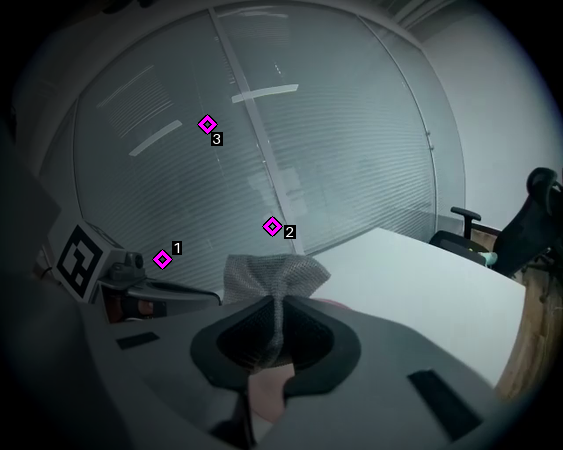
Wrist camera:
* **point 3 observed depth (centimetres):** 35.9
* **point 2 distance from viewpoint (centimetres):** 48.3
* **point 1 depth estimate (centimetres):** 43.6
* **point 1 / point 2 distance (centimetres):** 48.7
